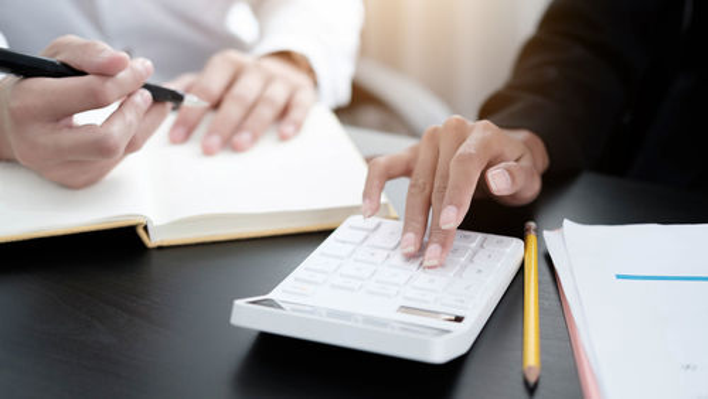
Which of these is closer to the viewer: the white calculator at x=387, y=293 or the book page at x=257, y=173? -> It's the white calculator.
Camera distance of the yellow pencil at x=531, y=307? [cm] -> Looks like 53 centimeters.
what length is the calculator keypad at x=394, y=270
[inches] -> It's 4 inches long.
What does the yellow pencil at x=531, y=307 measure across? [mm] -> About 6 millimeters, judging by the image.
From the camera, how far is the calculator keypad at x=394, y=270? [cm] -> Its depth is about 57 centimeters.
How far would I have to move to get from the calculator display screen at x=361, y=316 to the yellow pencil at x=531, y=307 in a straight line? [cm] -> Close to 9 centimeters.
